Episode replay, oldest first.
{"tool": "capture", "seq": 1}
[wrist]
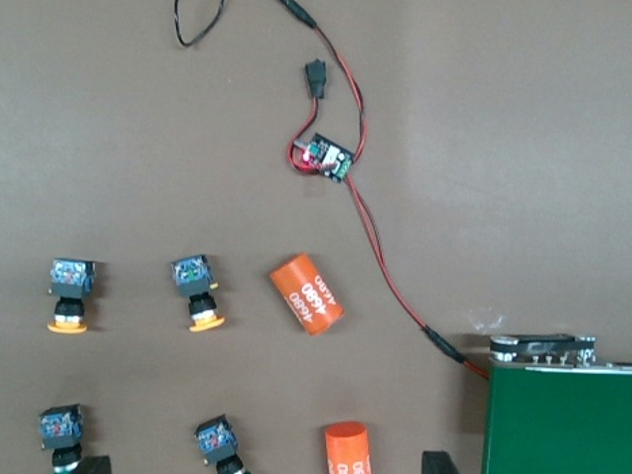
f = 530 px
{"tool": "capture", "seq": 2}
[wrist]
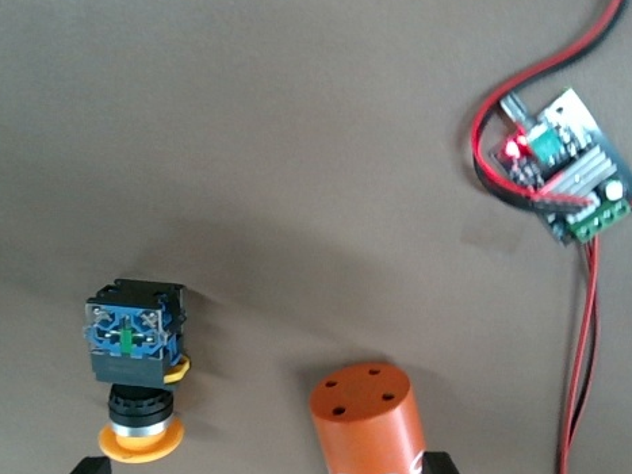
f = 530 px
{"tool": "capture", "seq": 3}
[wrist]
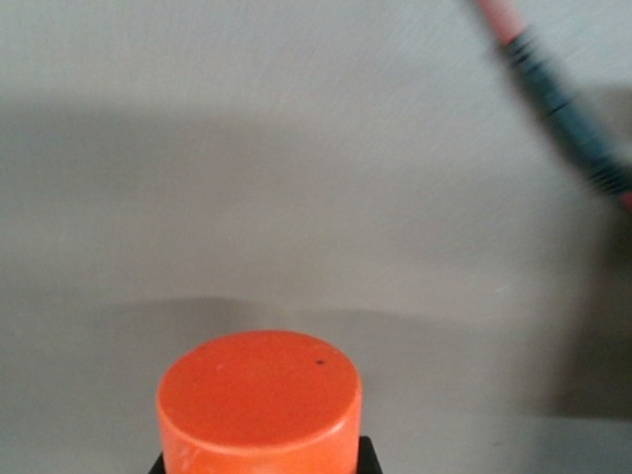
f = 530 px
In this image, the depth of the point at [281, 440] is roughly 10.1 cm.
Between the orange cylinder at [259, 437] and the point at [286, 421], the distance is 0.7 cm.
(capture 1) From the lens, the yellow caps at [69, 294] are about 54.3 cm away.
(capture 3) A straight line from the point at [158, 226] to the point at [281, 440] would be 8.4 cm long.
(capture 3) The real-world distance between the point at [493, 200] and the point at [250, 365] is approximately 9.2 cm.
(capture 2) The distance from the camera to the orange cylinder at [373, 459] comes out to 21.0 cm.
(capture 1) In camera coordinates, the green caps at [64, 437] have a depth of 54.7 cm.
